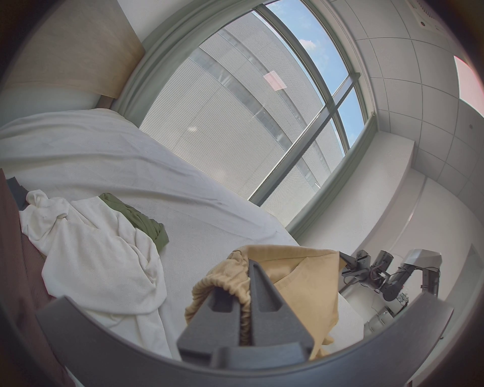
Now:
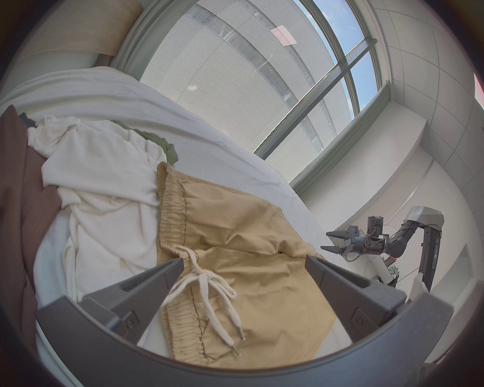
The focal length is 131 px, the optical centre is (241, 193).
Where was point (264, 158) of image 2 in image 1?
[260, 203]
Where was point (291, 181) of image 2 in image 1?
[288, 224]
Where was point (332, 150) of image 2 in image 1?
[327, 189]
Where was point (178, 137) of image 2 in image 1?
[171, 205]
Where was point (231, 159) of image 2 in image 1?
[226, 219]
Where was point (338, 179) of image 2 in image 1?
[336, 216]
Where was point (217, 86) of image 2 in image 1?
[214, 135]
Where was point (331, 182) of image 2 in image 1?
[329, 219]
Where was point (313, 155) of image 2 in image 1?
[309, 195]
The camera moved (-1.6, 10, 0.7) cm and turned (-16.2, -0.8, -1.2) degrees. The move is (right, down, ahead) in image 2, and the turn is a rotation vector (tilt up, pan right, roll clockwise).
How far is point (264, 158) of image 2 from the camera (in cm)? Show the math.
Match in image 1: (260, 203)
Lens distortion: small
Corrected for the turn = (260, 203) rotated by (16.2, 0.8, 1.2) degrees = (262, 166)
Disparity in y = 166 - 158 = 8 px, too small to triangulate
Depth by eye ≈ 144.1 cm
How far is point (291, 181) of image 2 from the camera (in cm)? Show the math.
Match in image 1: (288, 224)
Lens distortion: small
Corrected for the turn = (288, 224) rotated by (16.2, 0.8, 1.2) degrees = (289, 187)
Disparity in y = 187 - 181 = 6 px, too small to triangulate
Depth by eye ≈ 185.4 cm
